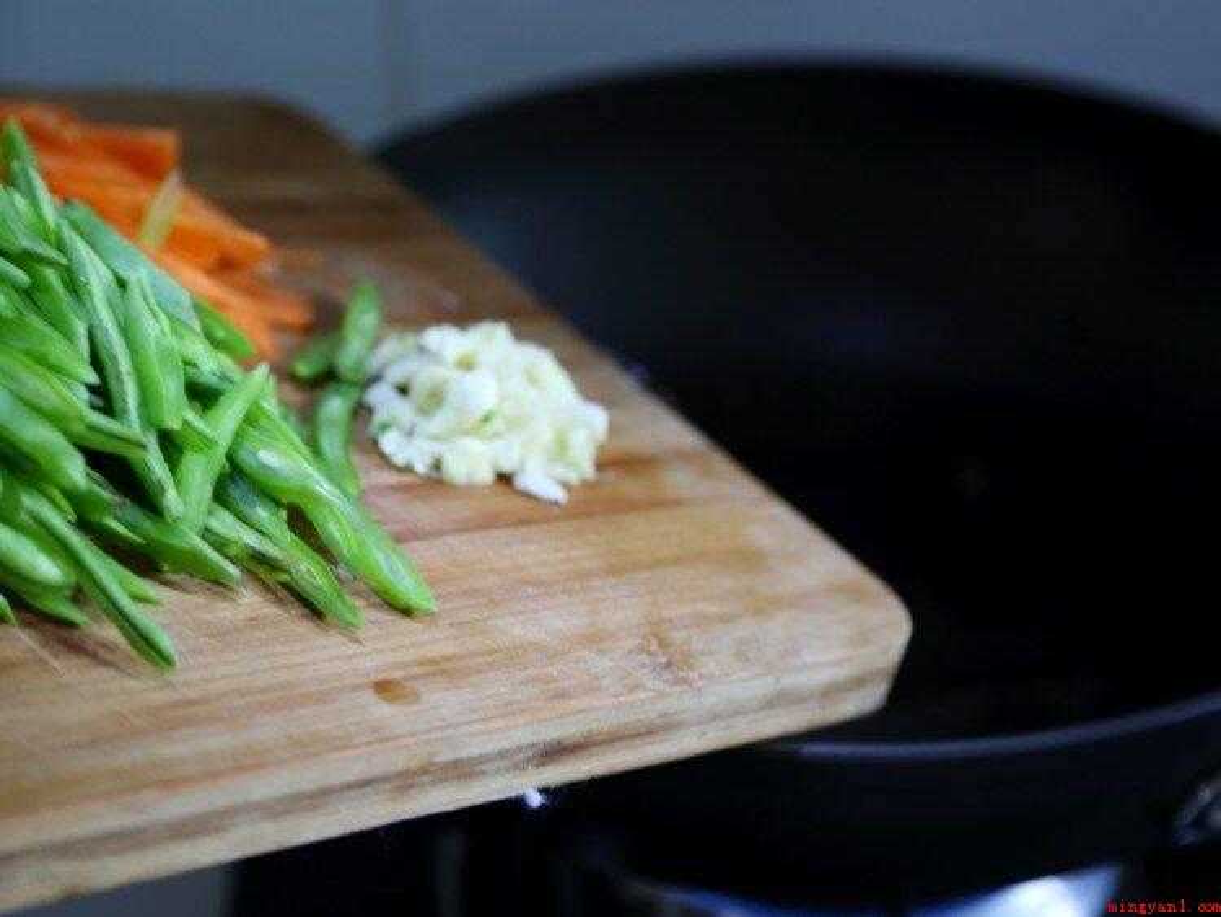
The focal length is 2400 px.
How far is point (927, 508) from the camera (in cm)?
63.2
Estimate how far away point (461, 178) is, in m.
0.64
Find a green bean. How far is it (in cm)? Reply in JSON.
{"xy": [119, 368], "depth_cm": 42.1}
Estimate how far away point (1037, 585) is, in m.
0.60
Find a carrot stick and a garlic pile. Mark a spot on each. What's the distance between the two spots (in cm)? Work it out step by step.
Carrot stick: pixel (222, 300), depth ≈ 49.6 cm
Garlic pile: pixel (482, 411), depth ≈ 46.4 cm
Difference across the image ≈ 6.0 cm
Depth difference = 49.6 - 46.4 = 3.2 cm
Total distance = sqrt(difference across the image^2 + depth difference^2) = sqrt(6.0^2 + 3.2^2) = 6.8 cm
